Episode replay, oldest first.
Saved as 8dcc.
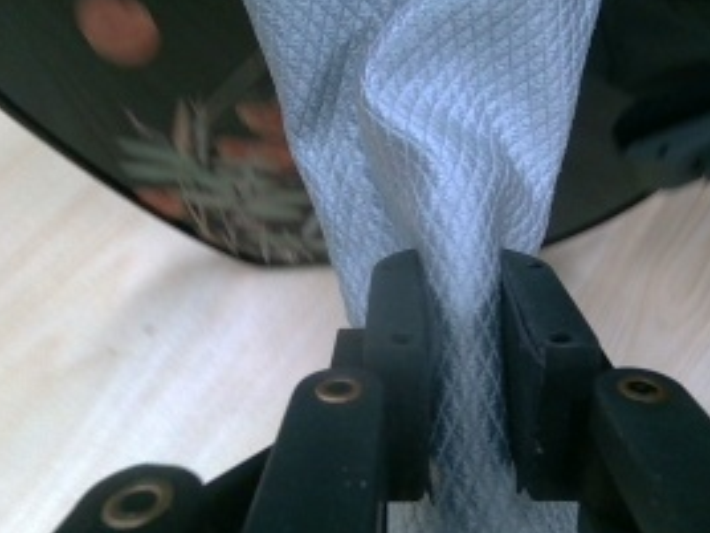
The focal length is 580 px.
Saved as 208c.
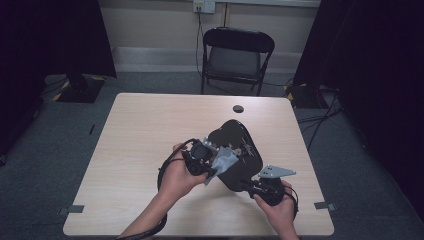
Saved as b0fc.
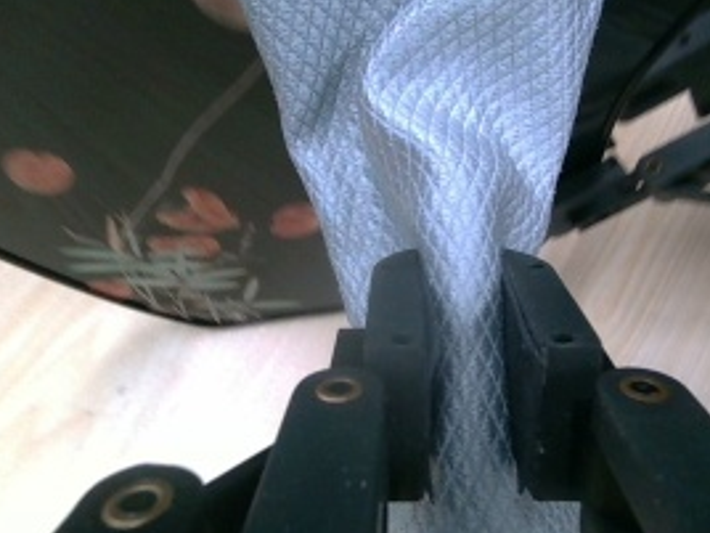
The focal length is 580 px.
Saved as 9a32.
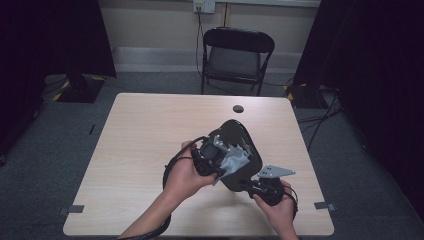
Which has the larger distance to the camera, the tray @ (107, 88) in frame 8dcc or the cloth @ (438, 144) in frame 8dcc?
The tray.

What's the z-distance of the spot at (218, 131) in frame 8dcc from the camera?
15.1 cm.

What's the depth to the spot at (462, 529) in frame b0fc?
8.4 cm.

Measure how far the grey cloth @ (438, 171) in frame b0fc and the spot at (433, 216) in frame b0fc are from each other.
0.7 cm.

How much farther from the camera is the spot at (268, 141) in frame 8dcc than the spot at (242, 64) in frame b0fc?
3.3 cm.

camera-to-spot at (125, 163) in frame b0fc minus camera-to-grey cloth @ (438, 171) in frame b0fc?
6.3 cm.

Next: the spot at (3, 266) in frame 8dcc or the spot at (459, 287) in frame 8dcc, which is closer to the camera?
The spot at (459, 287) in frame 8dcc.

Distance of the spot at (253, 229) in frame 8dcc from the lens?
19.7 cm.

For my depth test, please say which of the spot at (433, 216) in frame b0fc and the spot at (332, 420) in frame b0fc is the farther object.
The spot at (433, 216) in frame b0fc.

